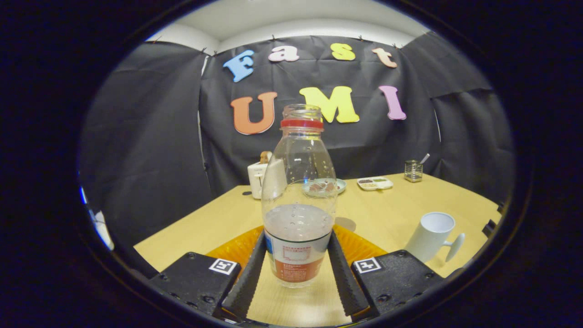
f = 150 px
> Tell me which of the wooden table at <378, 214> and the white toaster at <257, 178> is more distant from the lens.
the white toaster
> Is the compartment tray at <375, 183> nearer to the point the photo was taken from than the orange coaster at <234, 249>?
no
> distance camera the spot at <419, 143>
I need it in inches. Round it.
30 in
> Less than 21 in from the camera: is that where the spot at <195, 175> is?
no
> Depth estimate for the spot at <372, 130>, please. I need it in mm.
792 mm
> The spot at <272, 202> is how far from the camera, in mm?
104 mm
